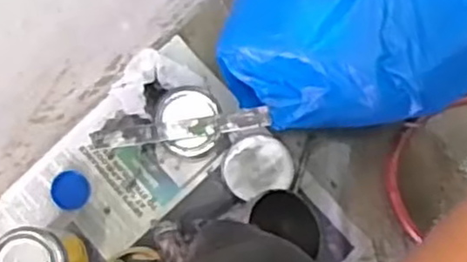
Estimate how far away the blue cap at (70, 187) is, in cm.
78.0
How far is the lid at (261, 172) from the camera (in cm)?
75.5
